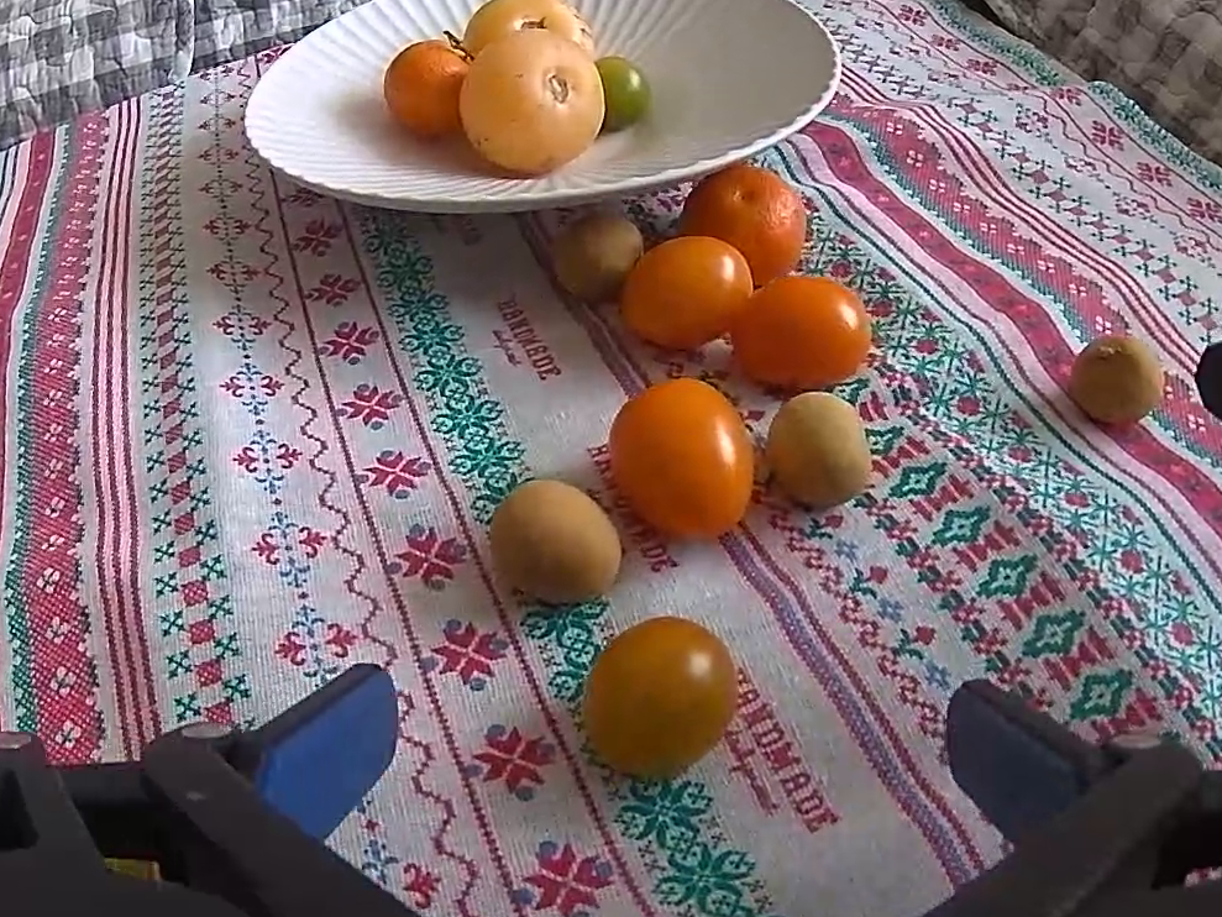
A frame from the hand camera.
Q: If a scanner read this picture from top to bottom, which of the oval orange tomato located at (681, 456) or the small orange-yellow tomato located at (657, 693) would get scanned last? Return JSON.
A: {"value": "the small orange-yellow tomato"}
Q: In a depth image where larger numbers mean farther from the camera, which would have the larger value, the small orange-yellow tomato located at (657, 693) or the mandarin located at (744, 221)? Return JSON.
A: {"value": "the mandarin"}
